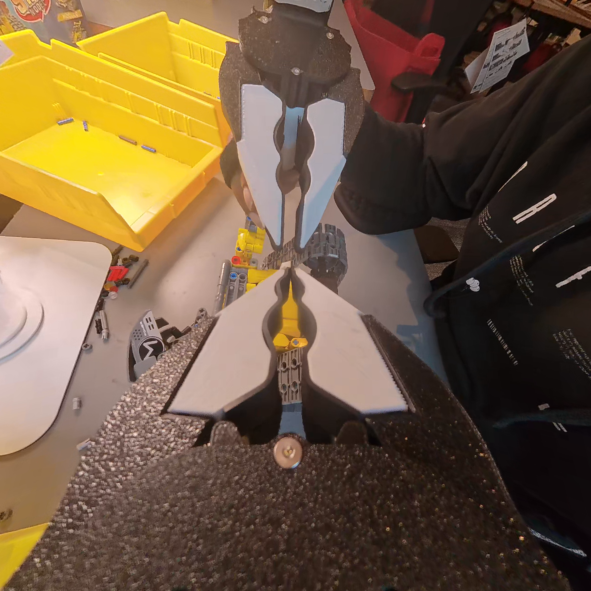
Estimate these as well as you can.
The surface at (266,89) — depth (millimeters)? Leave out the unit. 150
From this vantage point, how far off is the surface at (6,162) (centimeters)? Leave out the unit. 23.9
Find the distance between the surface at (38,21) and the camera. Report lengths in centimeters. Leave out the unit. 38.3
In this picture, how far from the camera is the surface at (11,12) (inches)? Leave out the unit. 14.0
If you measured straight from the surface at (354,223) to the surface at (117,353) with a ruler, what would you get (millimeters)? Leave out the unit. 373
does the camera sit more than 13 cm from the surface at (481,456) no
